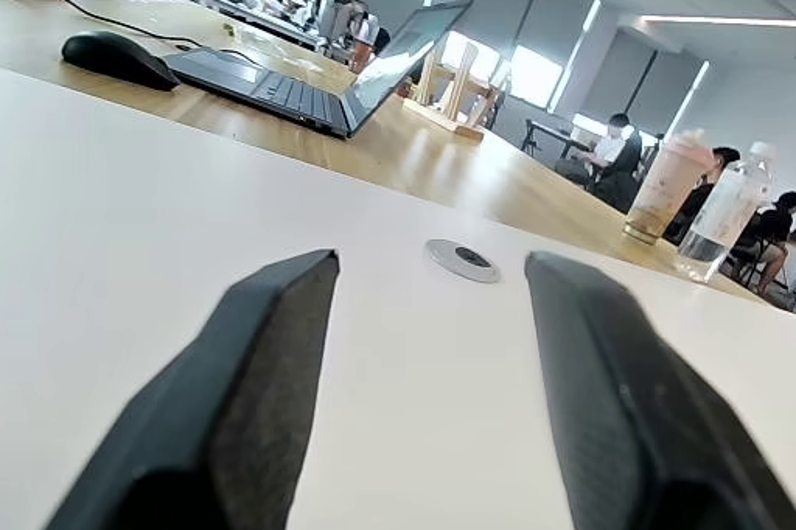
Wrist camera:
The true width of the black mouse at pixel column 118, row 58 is 3.8 centimetres.
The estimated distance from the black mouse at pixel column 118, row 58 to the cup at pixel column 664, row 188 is 72.8 centimetres.
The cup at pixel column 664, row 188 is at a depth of 73.4 centimetres.
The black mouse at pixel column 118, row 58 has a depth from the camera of 41.9 centimetres.
